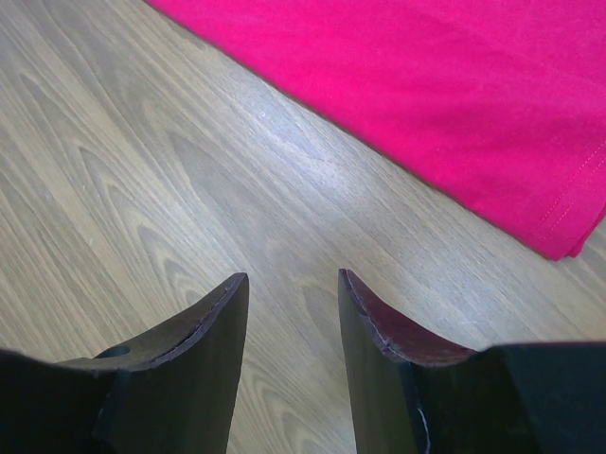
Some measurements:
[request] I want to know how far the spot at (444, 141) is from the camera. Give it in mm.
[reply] ~236 millimetres
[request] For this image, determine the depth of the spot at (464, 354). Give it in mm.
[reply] ~66 millimetres
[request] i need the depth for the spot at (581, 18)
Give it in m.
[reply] ~0.230 metres
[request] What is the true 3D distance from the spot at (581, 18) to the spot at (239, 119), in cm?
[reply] ~23.1 centimetres
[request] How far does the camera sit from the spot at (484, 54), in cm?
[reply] ~23.8 centimetres
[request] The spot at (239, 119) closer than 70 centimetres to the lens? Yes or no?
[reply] yes
